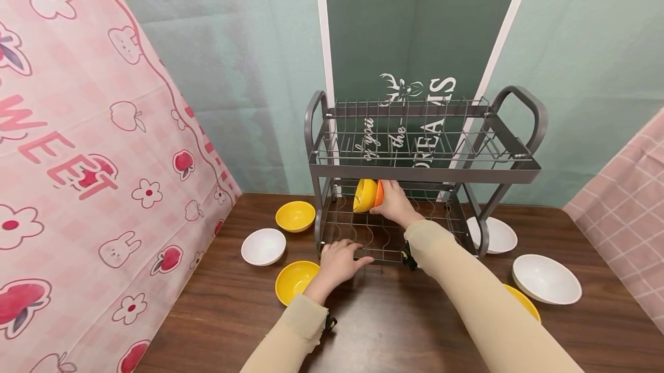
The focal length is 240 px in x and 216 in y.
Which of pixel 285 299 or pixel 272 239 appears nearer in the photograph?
pixel 285 299

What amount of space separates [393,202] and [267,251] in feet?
1.081

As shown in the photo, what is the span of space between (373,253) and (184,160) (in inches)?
20.95

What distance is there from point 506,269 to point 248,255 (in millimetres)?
613

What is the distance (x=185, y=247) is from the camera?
0.579m

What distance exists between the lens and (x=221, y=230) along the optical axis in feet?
2.384

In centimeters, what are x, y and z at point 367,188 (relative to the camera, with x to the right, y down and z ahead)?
(10.2, 0.3, 60.1)

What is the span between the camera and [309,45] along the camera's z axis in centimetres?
46.4

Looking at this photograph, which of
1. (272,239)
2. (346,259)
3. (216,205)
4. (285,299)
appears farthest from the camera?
(216,205)

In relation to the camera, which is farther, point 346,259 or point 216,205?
point 216,205

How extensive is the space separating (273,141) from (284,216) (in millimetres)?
233

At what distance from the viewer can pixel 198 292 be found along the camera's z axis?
0.583m

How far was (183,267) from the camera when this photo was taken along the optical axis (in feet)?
1.909

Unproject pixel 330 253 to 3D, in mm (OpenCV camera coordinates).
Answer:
(7, 158, 509)

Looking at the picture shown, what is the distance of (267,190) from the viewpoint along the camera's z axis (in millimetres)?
818

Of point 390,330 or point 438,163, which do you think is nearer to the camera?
point 390,330

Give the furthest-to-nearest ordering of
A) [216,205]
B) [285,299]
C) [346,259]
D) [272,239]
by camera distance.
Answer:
[216,205] → [272,239] → [285,299] → [346,259]

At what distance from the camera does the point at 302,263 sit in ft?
1.762

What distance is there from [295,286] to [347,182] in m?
0.374

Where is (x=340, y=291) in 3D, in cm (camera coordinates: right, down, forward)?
(3.1, 27.1, 55.8)

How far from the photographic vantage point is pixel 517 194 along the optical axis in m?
0.671

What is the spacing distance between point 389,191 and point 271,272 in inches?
14.60

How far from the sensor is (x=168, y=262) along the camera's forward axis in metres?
0.544
